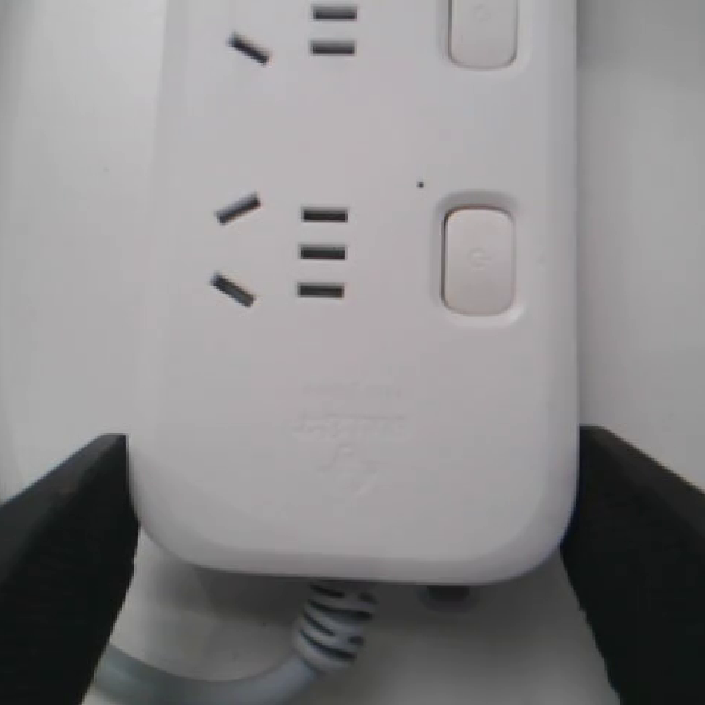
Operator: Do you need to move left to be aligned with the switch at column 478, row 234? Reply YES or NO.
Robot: NO
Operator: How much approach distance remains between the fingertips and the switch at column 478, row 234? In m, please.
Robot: Around 0.010 m
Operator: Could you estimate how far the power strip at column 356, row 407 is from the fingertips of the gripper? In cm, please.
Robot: Around 2.1 cm
